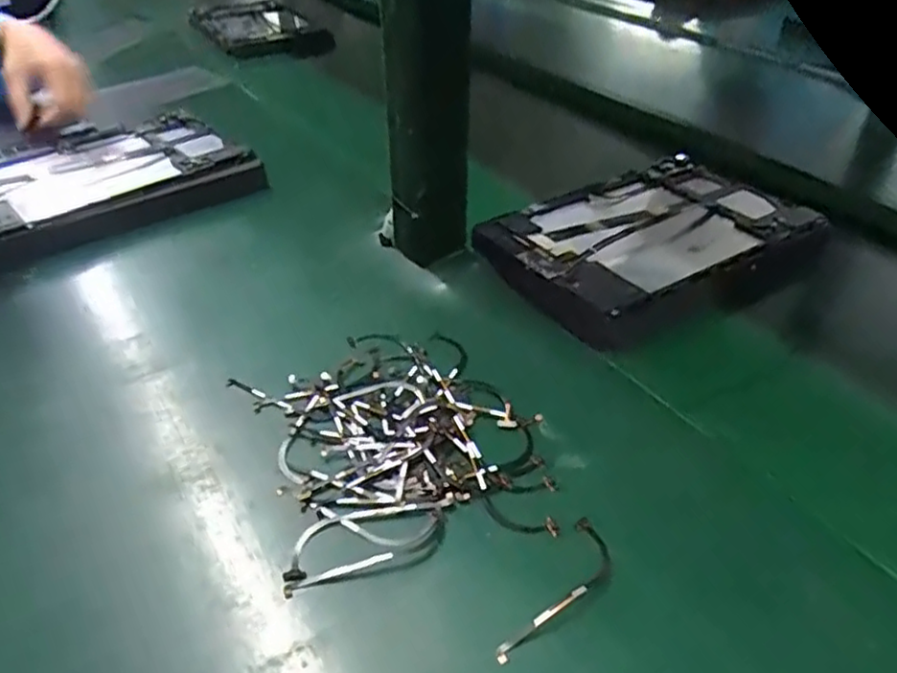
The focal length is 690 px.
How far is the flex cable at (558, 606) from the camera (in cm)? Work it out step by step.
Endpoints: (591, 523), (502, 666)
True size ≈ 7.5 cm
Size in the image = √((591 - 502)² + (666 - 523)²) = 168 px
Depth = focal length · true size / size in the image = 690 · 7.5 / 168 = 30.8 cm
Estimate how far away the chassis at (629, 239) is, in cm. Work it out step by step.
Endpoints: (472, 244), (829, 226)
True size ≈ 27.3 cm
Size in the image = √((829 - 472)² + (244 - 226)²) = 357 px
Depth = focal length · true size / size in the image = 690 · 27.3 / 357 = 52.8 cm
